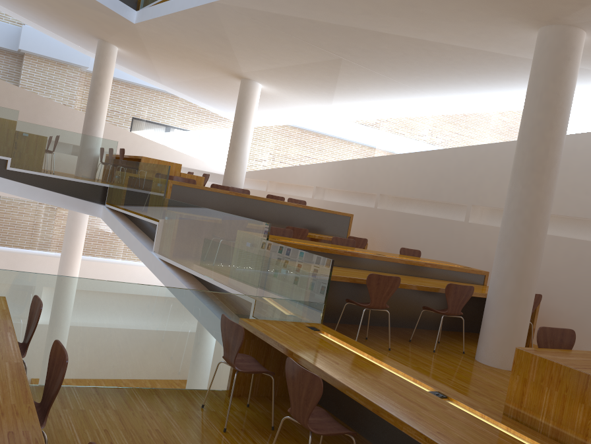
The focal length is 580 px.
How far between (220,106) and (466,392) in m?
12.1

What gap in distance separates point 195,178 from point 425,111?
4.44 meters

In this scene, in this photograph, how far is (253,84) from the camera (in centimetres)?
1161

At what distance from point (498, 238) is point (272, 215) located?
160 inches

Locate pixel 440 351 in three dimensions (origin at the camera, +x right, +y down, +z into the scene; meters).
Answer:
(1.44, 1.28, 5.82)

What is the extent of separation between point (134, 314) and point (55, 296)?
56 centimetres

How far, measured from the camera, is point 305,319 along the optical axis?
4847mm

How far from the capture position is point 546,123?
544 cm

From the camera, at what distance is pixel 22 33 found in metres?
13.5

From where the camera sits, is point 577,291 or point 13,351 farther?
point 577,291

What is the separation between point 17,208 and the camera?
1386cm

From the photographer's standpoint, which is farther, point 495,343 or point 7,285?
point 495,343

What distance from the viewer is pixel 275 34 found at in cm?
816

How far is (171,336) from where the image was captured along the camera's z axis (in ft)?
14.4

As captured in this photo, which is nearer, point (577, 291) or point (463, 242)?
point (577, 291)

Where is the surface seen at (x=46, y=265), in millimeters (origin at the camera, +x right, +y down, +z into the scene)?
(-5980, 1038, 14084)

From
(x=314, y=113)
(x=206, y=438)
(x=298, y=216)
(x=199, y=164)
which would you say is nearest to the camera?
(x=206, y=438)

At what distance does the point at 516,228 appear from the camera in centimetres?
551

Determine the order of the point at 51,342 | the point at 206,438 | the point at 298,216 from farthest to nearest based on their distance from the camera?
the point at 298,216 > the point at 51,342 > the point at 206,438

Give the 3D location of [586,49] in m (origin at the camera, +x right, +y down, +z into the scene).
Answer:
(2.96, -1.75, 5.93)

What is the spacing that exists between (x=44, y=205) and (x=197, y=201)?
7387 mm

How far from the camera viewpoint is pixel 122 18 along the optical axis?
1014 centimetres

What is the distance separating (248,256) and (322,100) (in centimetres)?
616
